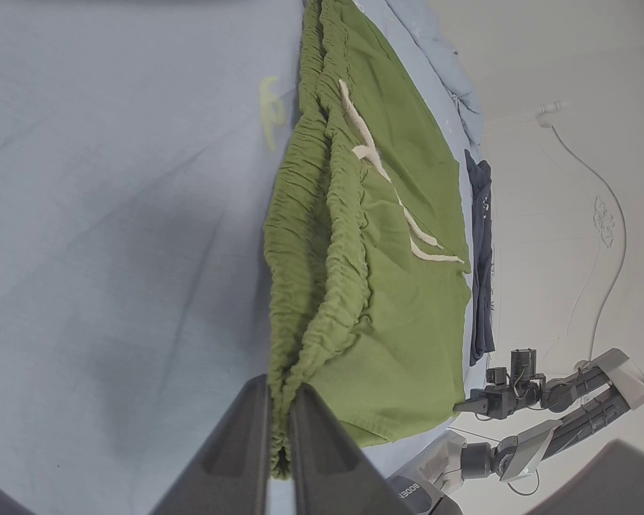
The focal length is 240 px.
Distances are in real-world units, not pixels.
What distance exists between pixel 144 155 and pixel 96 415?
0.11 metres

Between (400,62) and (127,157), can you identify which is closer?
(127,157)

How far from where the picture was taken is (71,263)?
0.192 feet

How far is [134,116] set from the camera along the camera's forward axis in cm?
7.6

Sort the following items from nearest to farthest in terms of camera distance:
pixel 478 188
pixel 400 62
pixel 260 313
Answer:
pixel 260 313 < pixel 400 62 < pixel 478 188

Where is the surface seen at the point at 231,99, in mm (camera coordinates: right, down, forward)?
(-47, -89, 113)

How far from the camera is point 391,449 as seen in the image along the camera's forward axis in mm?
255

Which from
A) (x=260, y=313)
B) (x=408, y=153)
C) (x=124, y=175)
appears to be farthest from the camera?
(x=408, y=153)

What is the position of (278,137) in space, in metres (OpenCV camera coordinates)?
(-0.025, -0.073, 0.136)

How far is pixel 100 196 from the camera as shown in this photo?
67mm

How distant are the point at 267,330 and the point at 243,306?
2.1 centimetres

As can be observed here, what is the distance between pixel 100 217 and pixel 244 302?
0.249 feet

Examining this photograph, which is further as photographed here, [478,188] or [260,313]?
[478,188]

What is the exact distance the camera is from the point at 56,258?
5.4cm

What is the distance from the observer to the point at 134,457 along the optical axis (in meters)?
0.07

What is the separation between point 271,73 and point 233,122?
0.187ft

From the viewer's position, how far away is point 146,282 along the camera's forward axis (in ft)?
0.26

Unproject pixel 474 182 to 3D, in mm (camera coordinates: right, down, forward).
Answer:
(492, -233, 704)

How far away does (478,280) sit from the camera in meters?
0.58

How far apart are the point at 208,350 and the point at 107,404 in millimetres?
51

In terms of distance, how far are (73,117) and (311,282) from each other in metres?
0.13

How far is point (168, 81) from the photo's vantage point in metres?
0.09

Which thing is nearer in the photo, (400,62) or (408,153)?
(408,153)
